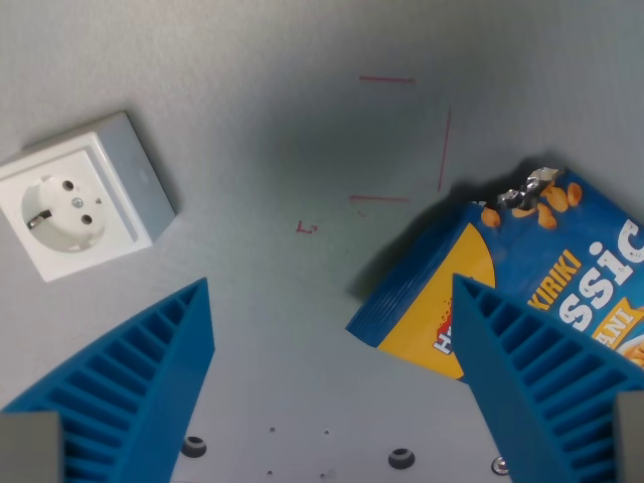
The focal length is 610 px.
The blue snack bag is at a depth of 311 mm.
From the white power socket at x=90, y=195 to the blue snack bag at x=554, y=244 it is 233 mm.
